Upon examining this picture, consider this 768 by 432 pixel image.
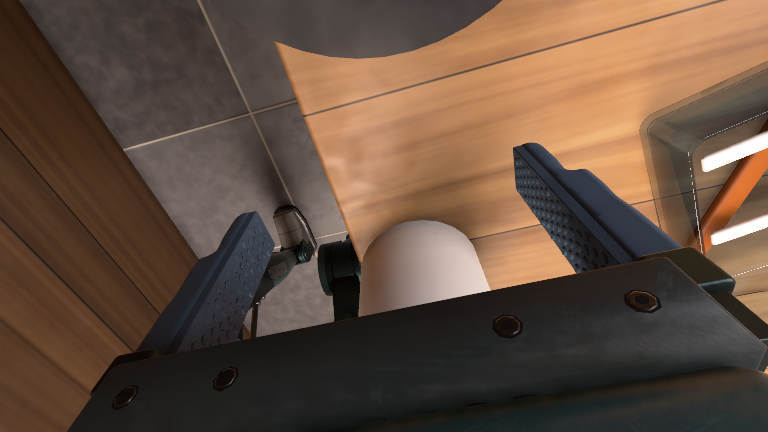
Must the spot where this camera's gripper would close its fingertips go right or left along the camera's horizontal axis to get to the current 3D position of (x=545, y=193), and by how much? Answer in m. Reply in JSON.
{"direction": "right", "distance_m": 0.052}

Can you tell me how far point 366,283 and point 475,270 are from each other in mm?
78

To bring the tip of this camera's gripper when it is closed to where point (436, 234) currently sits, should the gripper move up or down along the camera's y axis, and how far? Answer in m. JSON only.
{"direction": "down", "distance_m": 0.021}

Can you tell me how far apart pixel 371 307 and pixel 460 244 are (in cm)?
8.3

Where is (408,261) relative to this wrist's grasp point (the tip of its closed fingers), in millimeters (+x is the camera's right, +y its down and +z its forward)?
(16, 38, 85)

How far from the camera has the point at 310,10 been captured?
0.662 feet

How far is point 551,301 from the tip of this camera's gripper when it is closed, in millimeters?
100

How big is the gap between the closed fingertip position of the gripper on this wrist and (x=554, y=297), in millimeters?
100

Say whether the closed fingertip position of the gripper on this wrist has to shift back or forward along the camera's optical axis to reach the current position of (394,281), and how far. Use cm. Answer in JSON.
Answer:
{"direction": "forward", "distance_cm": 7.5}

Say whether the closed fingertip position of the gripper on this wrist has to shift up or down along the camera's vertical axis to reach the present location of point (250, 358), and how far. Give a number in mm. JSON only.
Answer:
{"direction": "down", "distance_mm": 34}

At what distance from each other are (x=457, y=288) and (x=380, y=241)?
0.080 metres

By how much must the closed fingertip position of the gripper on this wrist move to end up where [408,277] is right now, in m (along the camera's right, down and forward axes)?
(0.015, 0.047, 0.072)

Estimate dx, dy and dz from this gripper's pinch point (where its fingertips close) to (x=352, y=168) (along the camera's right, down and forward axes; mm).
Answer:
(-23, -27, 101)

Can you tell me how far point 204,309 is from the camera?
4.20 inches

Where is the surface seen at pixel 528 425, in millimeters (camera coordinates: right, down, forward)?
(18, 26, 44)

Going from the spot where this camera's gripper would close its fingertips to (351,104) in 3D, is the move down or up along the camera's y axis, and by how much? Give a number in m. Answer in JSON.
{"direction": "up", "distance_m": 0.066}

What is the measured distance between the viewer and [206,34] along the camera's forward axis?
2.889ft

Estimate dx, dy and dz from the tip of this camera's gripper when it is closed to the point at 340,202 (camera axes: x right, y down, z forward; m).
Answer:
(-0.034, -0.003, 0.116)

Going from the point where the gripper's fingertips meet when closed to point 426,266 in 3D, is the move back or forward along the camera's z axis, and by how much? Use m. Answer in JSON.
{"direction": "forward", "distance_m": 0.078}

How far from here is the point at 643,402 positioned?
43 mm
